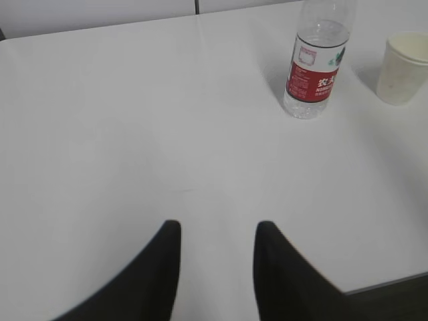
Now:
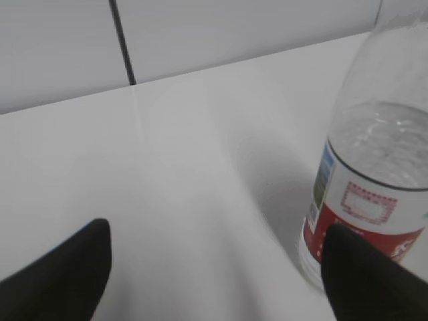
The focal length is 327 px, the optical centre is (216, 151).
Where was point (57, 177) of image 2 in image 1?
[246, 61]
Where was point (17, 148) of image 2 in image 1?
[224, 43]
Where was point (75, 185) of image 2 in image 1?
[255, 66]
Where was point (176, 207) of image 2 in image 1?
hidden
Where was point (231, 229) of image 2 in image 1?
[336, 101]
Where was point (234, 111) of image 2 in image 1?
[355, 44]
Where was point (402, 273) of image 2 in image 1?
on the gripper
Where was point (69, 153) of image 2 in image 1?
[251, 51]
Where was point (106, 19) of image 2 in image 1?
out of view
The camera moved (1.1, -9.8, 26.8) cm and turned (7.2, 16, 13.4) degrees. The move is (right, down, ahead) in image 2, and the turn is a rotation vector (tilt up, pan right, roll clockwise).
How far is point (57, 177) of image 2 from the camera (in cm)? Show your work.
In image 1: (246, 61)
Lens distortion: small
Corrected for the turn = (246, 61) rotated by (-7.2, -16, -13.4) degrees = (138, 109)
Shift in x = 138 − 57 = 81 px
Pixels from centre = 138 − 216 = -78 px
Depth = (focal length × move right − pixels from centre × move ahead) / shift = (327 × 1.1 − (-78) × 26.8) / 81 = (359.7 − (-2090.4)) / 81 = 2450.1 / 81 = 30.2 cm
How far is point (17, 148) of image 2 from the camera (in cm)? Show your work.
In image 1: (224, 43)
Lens distortion: small
Corrected for the turn = (224, 43) rotated by (-7.2, -16, -13.4) degrees = (112, 95)
Shift in x = 112 − 17 = 95 px
Pixels from centre = 112 − 216 = -104 px
Depth = (focal length × move right − pixels from centre × move ahead) / shift = (327 × 1.1 − (-104) × 26.8) / 95 = (359.7 − (-2787.2)) / 95 = 3146.9 / 95 = 33.1 cm
